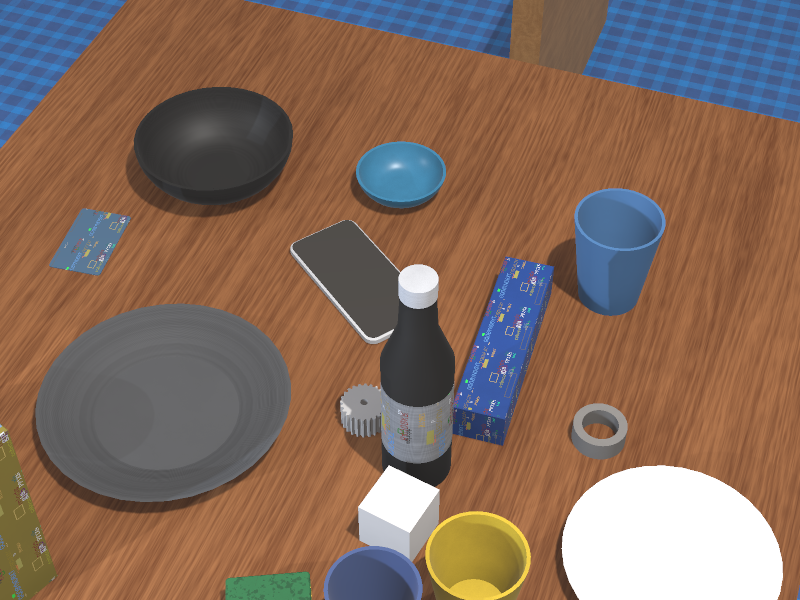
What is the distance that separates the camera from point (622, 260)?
4.134 ft

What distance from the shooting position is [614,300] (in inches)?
51.58

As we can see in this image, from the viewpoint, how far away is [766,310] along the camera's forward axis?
133.5 cm

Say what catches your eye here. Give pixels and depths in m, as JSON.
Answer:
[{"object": "bottle", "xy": [417, 383], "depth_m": 1.090}, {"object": "phone", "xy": [353, 277], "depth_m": 1.354}]

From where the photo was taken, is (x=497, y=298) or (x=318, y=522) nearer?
(x=318, y=522)

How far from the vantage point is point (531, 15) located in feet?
7.378

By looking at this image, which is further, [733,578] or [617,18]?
[617,18]

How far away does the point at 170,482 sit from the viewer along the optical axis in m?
1.185

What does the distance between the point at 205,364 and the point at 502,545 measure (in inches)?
13.72

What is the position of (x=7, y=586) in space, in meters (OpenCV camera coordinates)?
(-0.306, 0.223, 1.088)

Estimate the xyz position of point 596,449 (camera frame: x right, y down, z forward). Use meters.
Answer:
(0.170, 0.129, 1.206)

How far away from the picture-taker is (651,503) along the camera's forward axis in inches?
46.22

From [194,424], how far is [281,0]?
6.146ft

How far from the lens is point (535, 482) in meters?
1.199

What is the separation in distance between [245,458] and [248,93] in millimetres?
456

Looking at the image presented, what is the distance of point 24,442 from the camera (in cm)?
122.9

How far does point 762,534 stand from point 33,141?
0.861 metres
